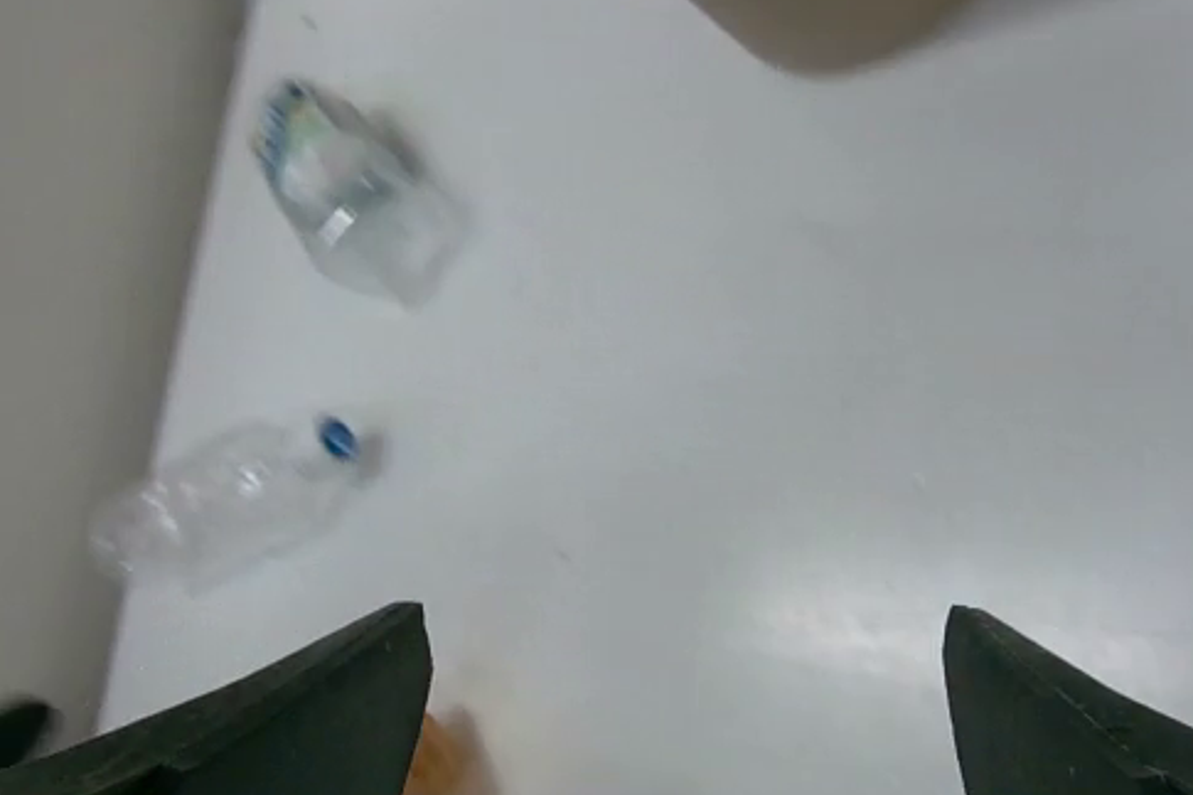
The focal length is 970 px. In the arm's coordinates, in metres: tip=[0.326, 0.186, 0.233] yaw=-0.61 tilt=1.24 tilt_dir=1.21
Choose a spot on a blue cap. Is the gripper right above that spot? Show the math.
Blue cap: at (335, 436)
Going straight down, the gripper lands at: (1089, 715)
Offset right in the image ≈ -0.376 m
Offset up in the image ≈ 0.163 m
Image right, in the arm's axes = (cos(yaw), sin(yaw)) = (cos(-0.61), sin(-0.61)) = (0.820, -0.573)
Image up, in the arm's axes = (-sin(yaw), cos(yaw)) = (0.573, 0.820)
Move = offset right × image right + offset up × image up = -0.376 × (0.820, -0.573) + 0.163 × (0.573, 0.820) = (-0.215, 0.349) m
New position = tip + move = (0.326, 0.186) + (-0.215, 0.349) = (0.111, 0.535) m
Length of the move = √((-0.215)² + 0.349²) = 0.410 m
Lined up (within 0.02 m)? 0.410 ≥ 0.02, so no
